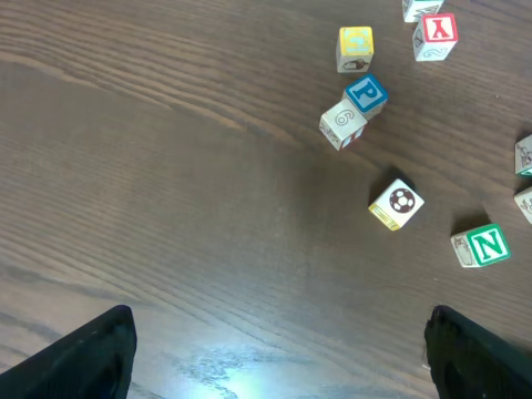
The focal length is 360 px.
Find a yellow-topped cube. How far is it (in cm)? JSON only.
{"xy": [355, 45], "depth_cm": 33.5}
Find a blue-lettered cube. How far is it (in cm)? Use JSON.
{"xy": [365, 93], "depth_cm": 32.5}
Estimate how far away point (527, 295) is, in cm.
31.2
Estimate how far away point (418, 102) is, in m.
0.354
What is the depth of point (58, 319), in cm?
32.4
